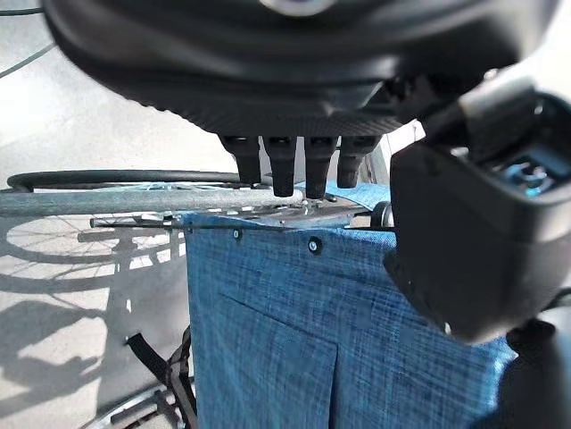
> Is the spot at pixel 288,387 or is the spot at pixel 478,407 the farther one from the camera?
The farther one is the spot at pixel 288,387.
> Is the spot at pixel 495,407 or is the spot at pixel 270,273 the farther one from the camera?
The farther one is the spot at pixel 270,273.
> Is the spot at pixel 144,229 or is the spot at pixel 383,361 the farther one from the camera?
The farther one is the spot at pixel 144,229.
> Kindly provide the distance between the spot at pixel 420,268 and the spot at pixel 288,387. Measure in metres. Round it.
Approximately 0.20 meters.
